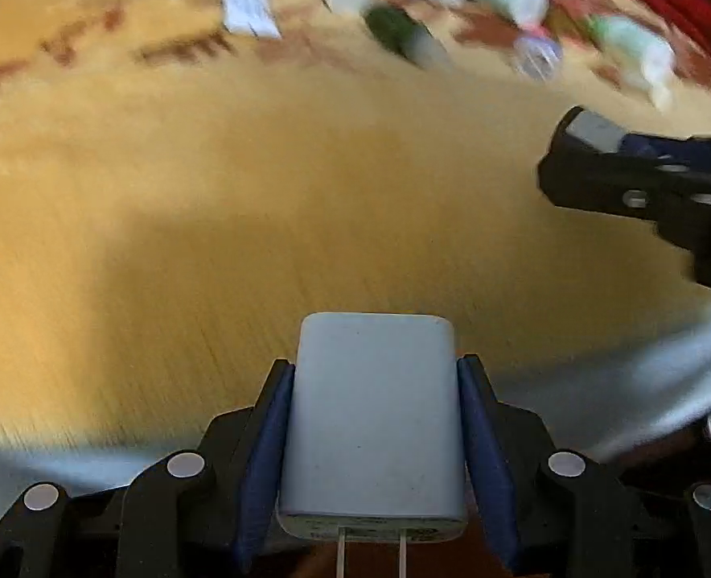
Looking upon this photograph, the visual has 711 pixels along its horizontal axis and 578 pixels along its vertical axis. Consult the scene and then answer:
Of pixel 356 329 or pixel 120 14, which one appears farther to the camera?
pixel 120 14

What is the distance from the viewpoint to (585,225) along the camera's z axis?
17.3cm

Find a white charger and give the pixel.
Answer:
(371, 423)

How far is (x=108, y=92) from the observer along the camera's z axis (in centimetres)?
19.8

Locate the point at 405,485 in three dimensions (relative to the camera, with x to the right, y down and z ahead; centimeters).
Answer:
(0.9, 3.8, 9.1)

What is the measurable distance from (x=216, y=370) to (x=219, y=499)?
0.072 m

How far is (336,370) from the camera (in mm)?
109

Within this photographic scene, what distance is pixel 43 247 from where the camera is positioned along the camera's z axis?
0.135 m

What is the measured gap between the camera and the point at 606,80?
0.340m

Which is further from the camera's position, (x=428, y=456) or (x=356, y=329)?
(x=356, y=329)

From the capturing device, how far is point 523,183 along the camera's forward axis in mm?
176

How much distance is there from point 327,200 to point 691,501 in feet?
0.444

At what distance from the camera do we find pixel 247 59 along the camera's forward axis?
0.266 metres

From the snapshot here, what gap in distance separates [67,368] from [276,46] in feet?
0.797

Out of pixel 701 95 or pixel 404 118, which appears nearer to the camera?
pixel 404 118

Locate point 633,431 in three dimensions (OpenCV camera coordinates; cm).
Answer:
(35.0, 18.7, 54.1)

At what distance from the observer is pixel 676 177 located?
0.105 m

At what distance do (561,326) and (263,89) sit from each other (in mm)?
167
